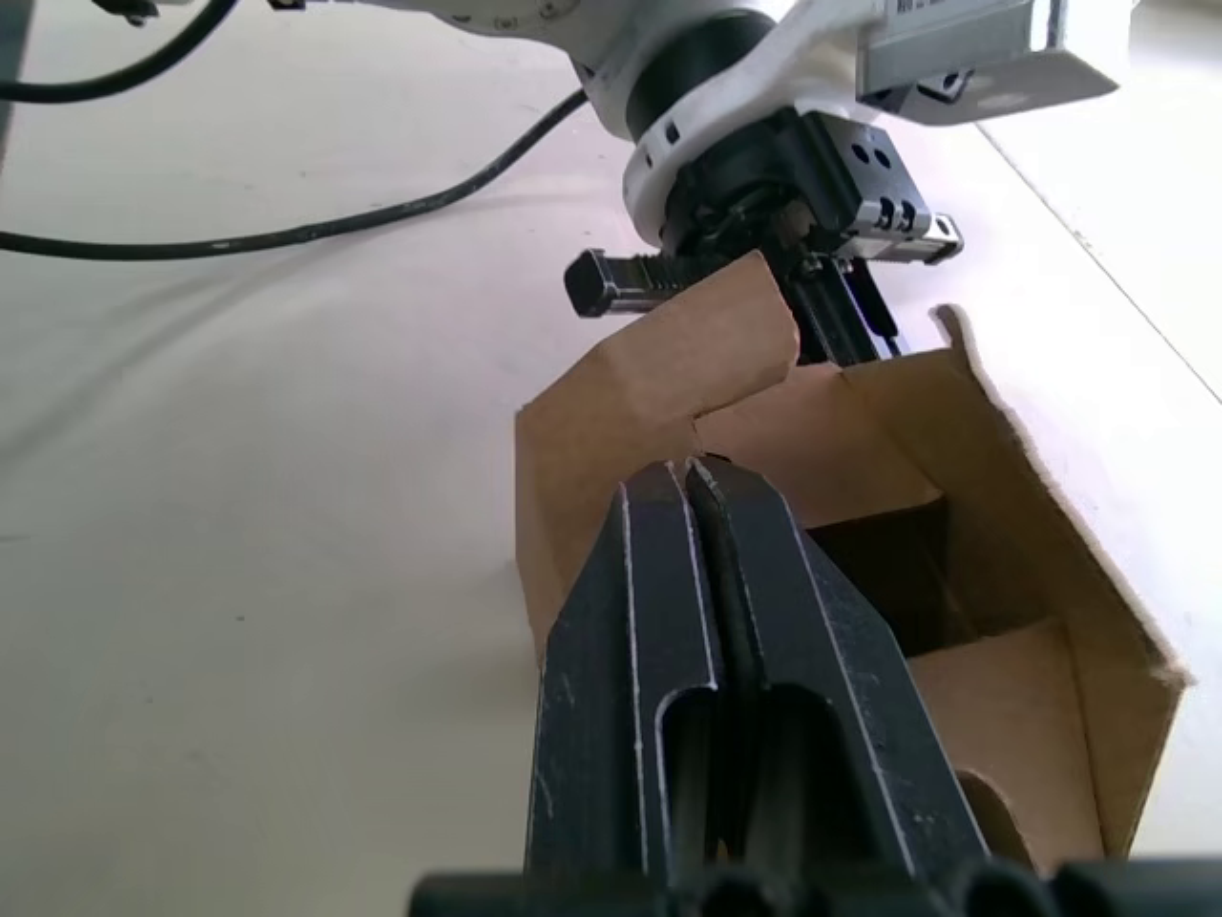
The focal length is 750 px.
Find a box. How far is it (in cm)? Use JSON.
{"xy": [1051, 686], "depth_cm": 9.0}
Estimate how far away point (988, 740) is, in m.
0.088
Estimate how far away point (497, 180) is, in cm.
25.7
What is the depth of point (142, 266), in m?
0.222
